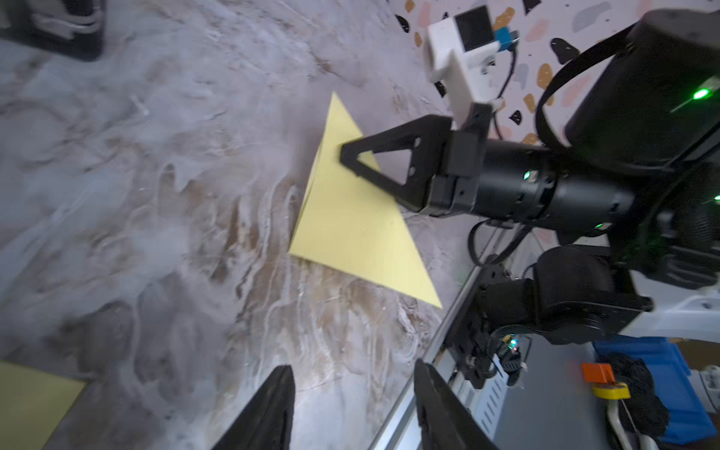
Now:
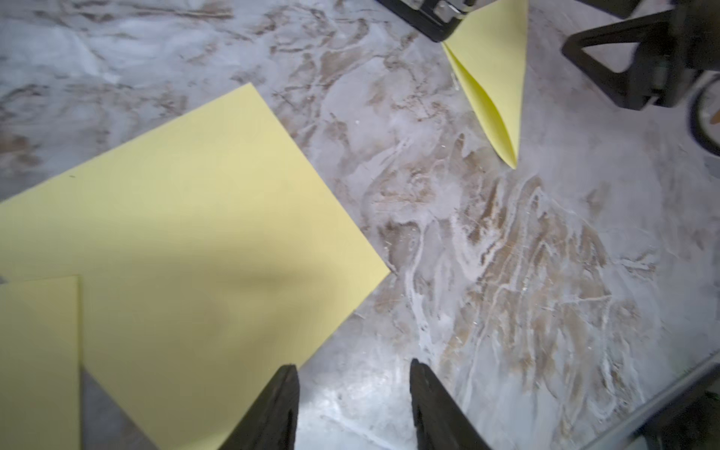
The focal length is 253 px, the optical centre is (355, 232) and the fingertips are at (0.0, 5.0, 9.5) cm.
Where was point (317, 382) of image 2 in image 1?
out of view
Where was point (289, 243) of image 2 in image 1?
out of view
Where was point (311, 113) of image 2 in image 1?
out of view
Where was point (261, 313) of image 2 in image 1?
out of view
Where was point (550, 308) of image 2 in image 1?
[335, 296]
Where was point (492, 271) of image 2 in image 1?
[255, 297]
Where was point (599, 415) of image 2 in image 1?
[406, 359]
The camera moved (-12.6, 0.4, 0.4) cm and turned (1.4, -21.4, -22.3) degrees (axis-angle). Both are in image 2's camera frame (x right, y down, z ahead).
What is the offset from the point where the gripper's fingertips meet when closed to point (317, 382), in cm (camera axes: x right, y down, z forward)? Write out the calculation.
Same point in image 1: out of view, so can't triangulate
Depth: about 14.4 cm
Right of the camera: about -2.1 cm
Down from the camera: about 8.0 cm
From the fingertips = (right, down, depth) - fingertips = (-2.1, 8.0, 14.4) - (0.0, 5.0, 9.5) = (-2.1, 3.0, 4.9) cm
Between the fingers? no
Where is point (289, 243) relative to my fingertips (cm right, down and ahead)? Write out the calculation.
Same point in image 1: out of view, so can't triangulate
Depth: about 15.1 cm
Right of the camera = (x - centre x) * depth / focal length = (289 - 355) * 15.1 / 253 = -3.9 cm
Down from the camera = (y - centre y) * depth / focal length = (243 - 232) * 15.1 / 253 = 0.7 cm
From the fingertips = (right, down, depth) - fingertips = (-3.9, 0.7, 15.1) - (0.0, 5.0, 9.5) = (-3.9, -4.3, 5.6) cm
Between the fingers? no
